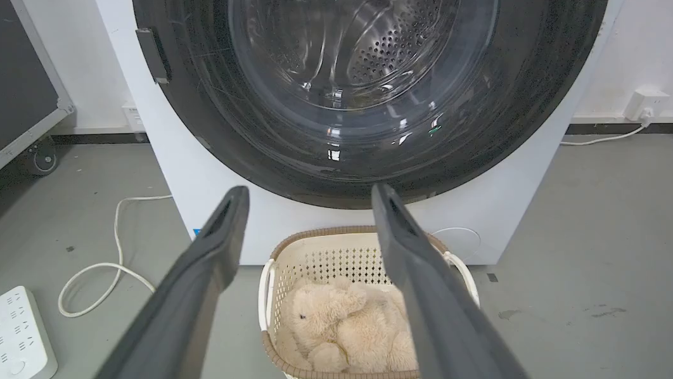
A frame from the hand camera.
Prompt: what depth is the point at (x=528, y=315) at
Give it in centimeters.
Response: about 60.2 centimetres

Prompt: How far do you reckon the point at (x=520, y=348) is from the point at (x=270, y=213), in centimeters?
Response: about 49.5 centimetres

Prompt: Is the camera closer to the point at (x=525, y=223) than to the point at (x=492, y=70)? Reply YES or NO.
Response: NO

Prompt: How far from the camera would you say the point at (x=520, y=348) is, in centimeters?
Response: about 55.5 centimetres

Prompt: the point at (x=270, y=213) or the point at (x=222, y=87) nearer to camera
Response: the point at (x=222, y=87)

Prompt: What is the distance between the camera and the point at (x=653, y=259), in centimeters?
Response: about 68.7 centimetres

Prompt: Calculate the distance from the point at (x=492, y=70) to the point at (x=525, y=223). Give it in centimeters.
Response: about 54.8 centimetres

